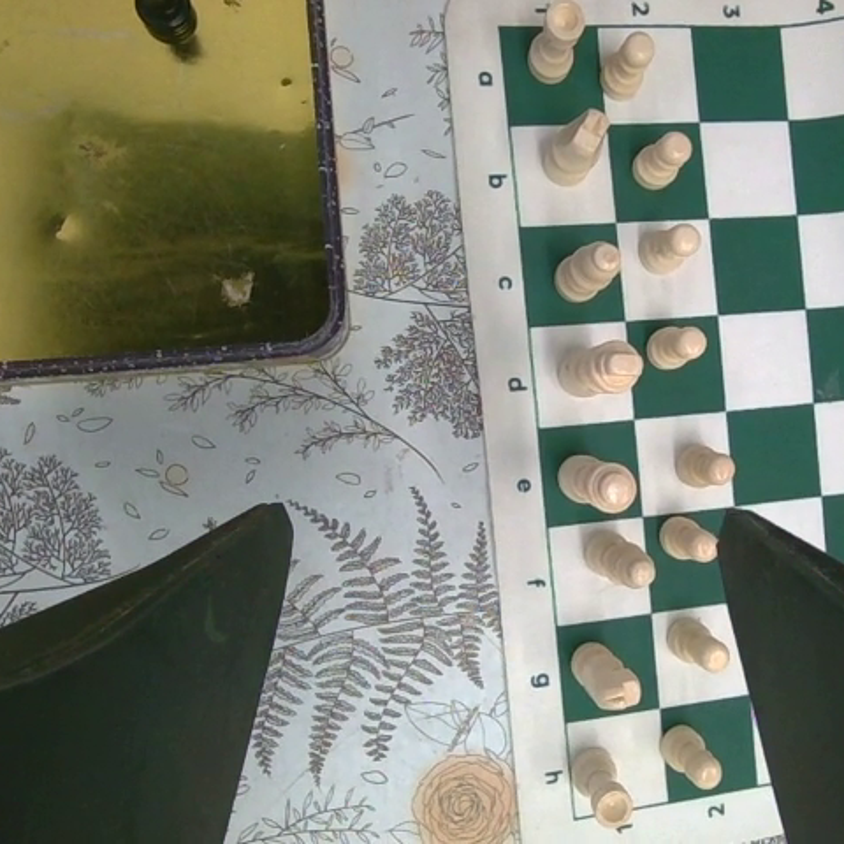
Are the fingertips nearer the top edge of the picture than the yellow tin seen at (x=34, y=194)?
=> no
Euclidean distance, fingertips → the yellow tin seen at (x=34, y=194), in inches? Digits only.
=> 8.4
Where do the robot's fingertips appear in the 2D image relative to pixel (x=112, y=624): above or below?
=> above
